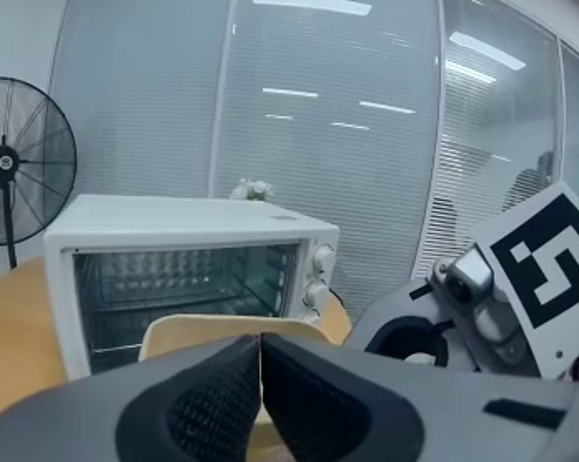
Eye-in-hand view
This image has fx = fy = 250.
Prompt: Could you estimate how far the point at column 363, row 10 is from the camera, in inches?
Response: 37.4 inches

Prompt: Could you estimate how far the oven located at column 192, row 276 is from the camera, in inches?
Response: 21.7 inches

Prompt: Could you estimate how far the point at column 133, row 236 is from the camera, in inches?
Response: 9.3 inches

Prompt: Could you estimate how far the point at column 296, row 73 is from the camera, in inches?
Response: 39.9 inches

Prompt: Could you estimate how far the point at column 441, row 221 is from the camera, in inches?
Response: 48.1 inches

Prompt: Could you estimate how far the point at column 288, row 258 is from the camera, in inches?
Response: 16.4 inches

